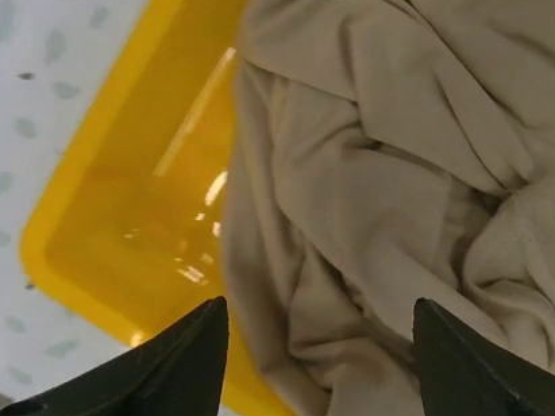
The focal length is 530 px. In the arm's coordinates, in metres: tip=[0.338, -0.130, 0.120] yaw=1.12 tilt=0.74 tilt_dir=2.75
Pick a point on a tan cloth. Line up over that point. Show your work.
Tan cloth: pixel (492, 107)
Where the gripper would land: (331, 267)
Offset right in the image ~ 0.065 m
Offset up in the image ~ 0.066 m
Image right, in the arm's axes = (cos(yaw), sin(yaw)) = (cos(1.12), sin(1.12)) = (0.436, 0.900)
Image up, in the arm's axes = (-sin(yaw), cos(yaw)) = (-0.900, 0.436)
Move = offset right * image right + offset up * image up = 0.065 * (0.436, 0.900) + 0.066 * (-0.900, 0.436) = (-0.031, 0.087) m
Goal = tip + move = (0.338, -0.130) + (-0.031, 0.087) = (0.307, -0.043) m
Distance to move = sqrt((-0.031)**2 + 0.087**2) = 0.092 m
Lined up before moving (within 0.02 m)? 0.092 >= 0.02, so no
